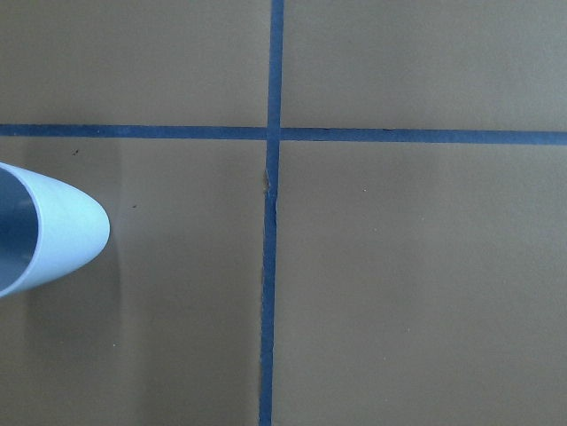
Query: I'd like the distance from the camera to point column 447, row 102. (Unit: centimeters)
Result: 31.8 centimeters.
Query: Tell me the distance between the camera and point column 371, row 272. (Unit: centimeters)
Result: 32.0 centimeters.
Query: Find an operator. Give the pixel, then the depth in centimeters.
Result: I can't spot any operator.
